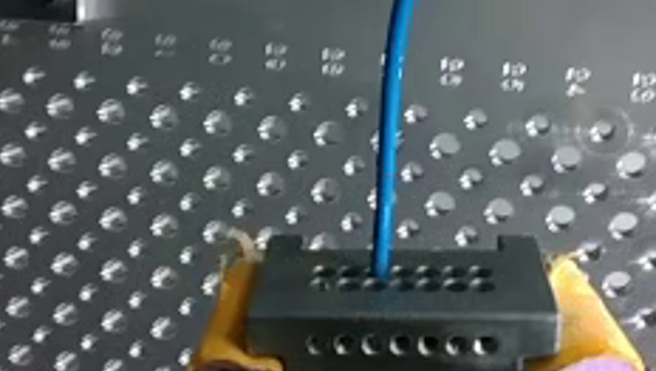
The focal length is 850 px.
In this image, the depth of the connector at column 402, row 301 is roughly 11.2 cm.
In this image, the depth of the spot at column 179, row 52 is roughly 29.7 cm.
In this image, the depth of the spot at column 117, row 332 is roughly 33.0 cm.
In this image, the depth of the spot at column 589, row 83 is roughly 26.1 cm.
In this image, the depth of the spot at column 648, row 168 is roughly 26.2 cm.
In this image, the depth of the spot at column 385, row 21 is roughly 27.4 cm.
